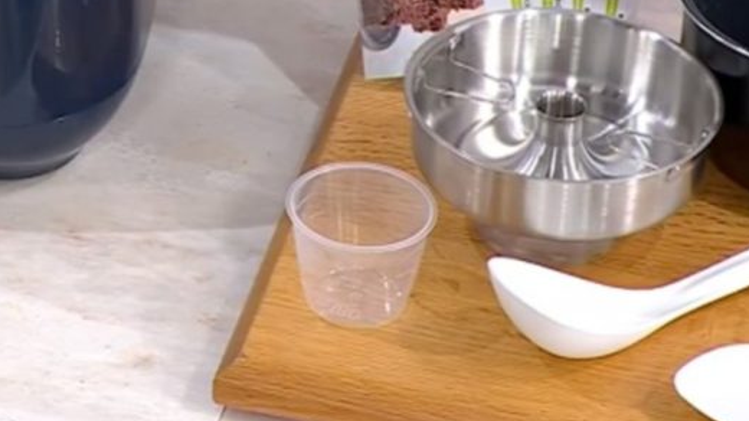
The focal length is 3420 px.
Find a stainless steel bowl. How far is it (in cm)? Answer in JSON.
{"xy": [559, 129], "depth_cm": 207.6}
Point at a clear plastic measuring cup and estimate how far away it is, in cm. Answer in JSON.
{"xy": [359, 240], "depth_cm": 206.8}
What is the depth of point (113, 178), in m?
2.114
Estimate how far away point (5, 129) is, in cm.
202.5
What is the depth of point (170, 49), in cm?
224.5
